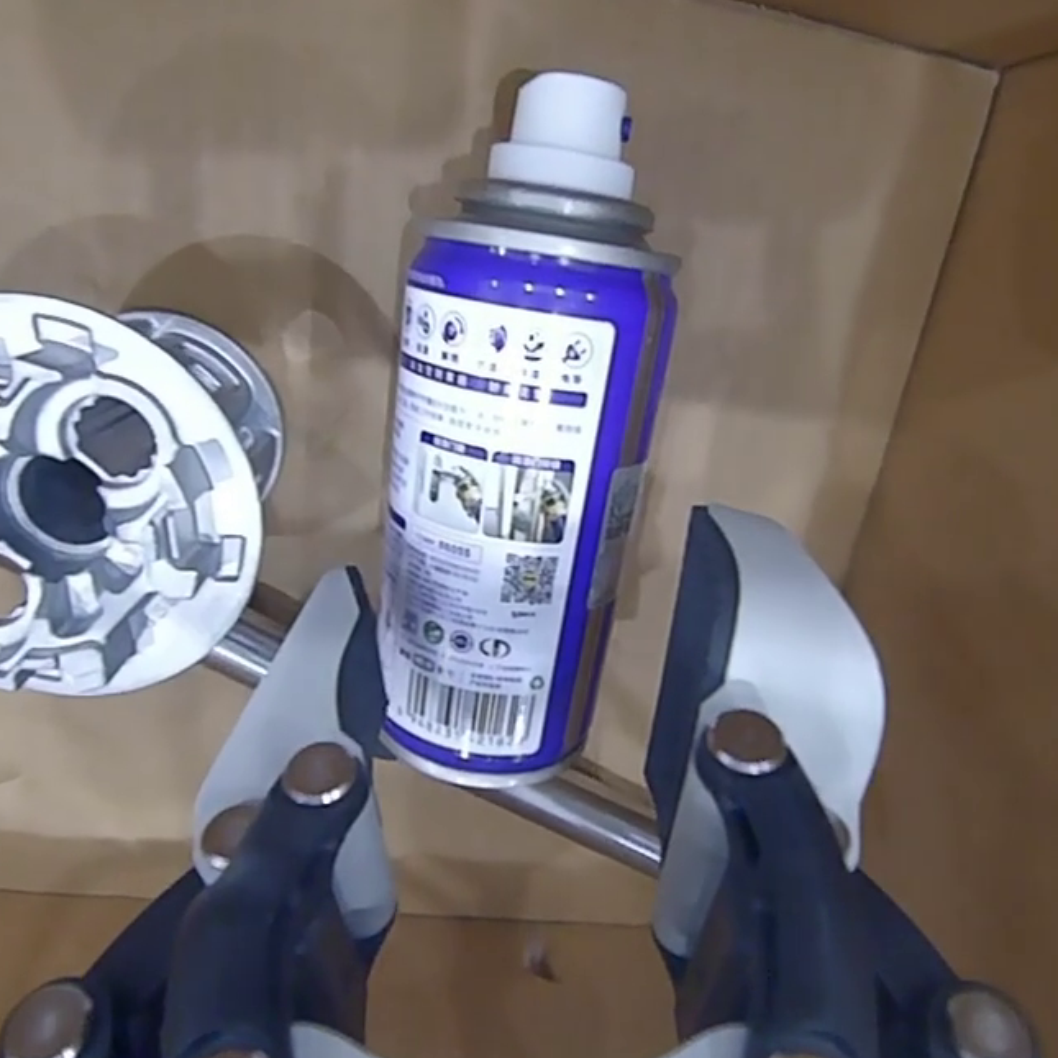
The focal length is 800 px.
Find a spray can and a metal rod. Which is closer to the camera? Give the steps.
Spray can: pixel (538, 302), depth ~ 10.8 cm
Metal rod: pixel (568, 807), depth ~ 18.2 cm
Compare the depths: 10.8 < 18.2
Closer to the camera: spray can
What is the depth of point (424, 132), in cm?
13.8
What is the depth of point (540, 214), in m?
0.11
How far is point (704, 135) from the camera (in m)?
0.14
